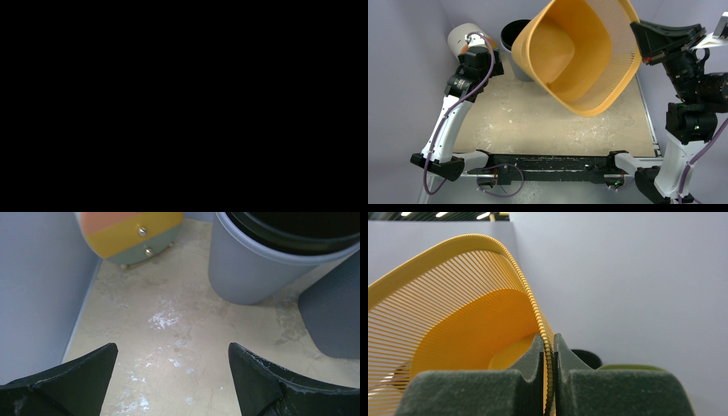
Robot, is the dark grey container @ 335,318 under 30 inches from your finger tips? Yes.
